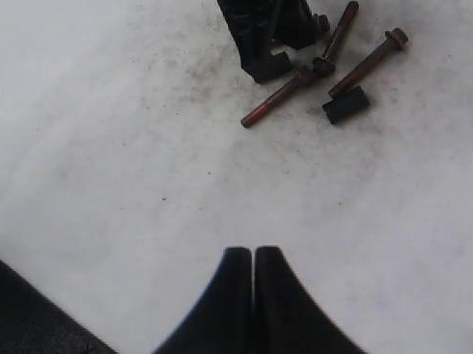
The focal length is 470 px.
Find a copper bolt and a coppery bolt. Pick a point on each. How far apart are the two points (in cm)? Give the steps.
Copper bolt: pixel (323, 64), depth ≈ 39.5 cm
Coppery bolt: pixel (397, 40), depth ≈ 38.0 cm
Offset in the image plane ≈ 5.8 cm
Depth offset = 39.5 - 38.0 = 1.5 cm
Total distance = sqrt(offset in the image plane^2 + depth offset^2) = sqrt(5.8^2 + 1.5^2) = 6.0 cm
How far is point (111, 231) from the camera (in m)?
0.433
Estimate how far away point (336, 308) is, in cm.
33.5
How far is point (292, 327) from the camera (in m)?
0.080
